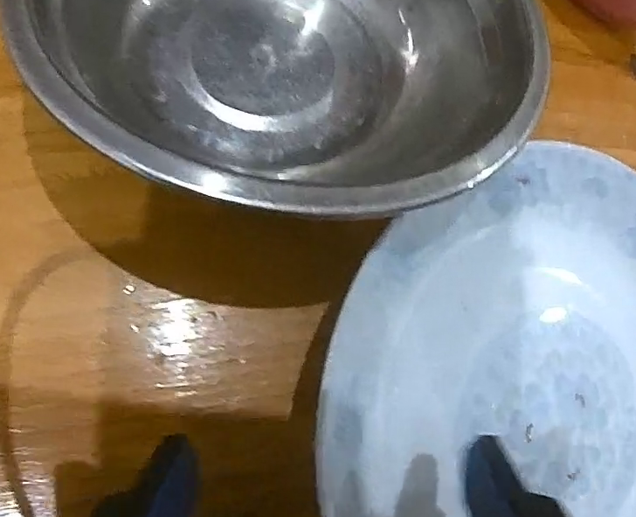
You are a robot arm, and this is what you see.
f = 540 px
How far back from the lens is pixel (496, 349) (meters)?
0.156m

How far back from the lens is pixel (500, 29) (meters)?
0.150m

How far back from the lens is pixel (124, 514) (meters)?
0.078m

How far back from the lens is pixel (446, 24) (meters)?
0.163m

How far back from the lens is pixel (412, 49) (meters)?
0.170m

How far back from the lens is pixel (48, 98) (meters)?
0.097m

